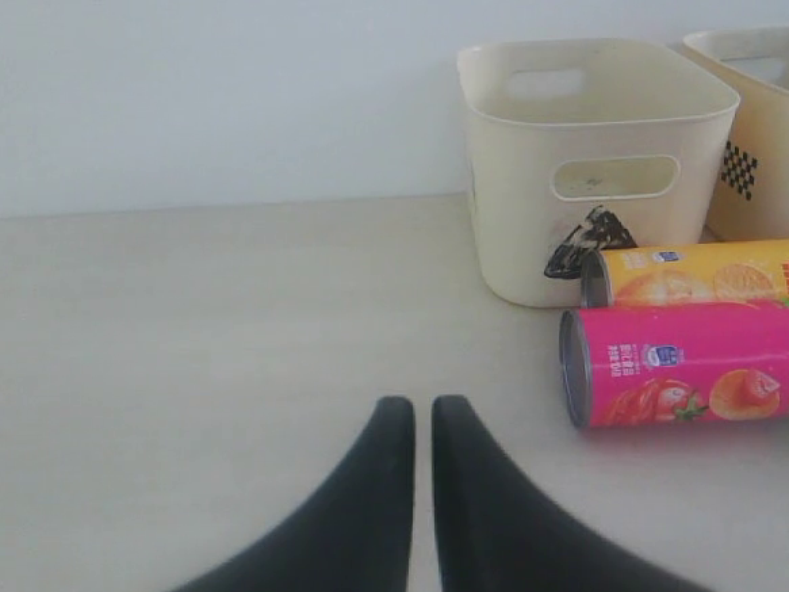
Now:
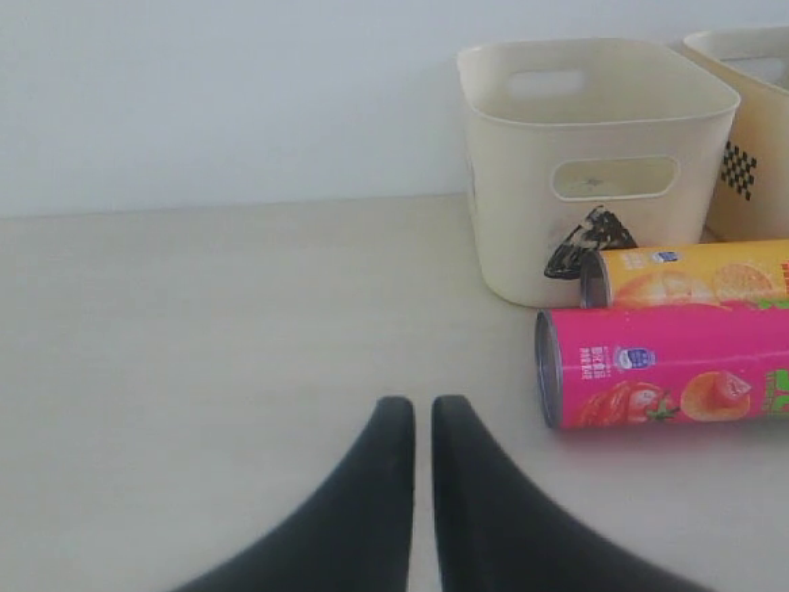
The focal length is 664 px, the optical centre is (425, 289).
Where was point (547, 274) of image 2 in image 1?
[547, 274]
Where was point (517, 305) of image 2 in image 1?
[518, 305]
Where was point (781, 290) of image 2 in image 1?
[782, 290]
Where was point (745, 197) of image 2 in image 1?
[745, 197]
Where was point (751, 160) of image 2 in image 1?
[752, 160]
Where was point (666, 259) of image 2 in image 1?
[667, 259]
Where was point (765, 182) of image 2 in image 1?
[765, 182]
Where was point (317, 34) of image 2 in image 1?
[316, 35]
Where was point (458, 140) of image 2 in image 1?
[457, 140]
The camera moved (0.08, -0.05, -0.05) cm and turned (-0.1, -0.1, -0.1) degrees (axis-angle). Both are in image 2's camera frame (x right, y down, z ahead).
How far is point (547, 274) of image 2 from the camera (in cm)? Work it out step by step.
Match in image 1: (547, 274)
Lens distortion: small
Corrected for the turn = (547, 274) rotated by (0.1, 0.1, 0.1) degrees = (548, 273)
Parallax in x = 548 - 547 = 1 px, too small to triangulate
Estimated depth ≈ 47.1 cm
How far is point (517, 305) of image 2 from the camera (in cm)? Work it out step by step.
Match in image 1: (518, 305)
Lens distortion: small
Corrected for the turn = (518, 305) rotated by (0.1, 0.1, 0.1) degrees = (519, 304)
Parallax in x = 519 - 517 = 2 px, too small to triangulate
Estimated depth ≈ 50.1 cm
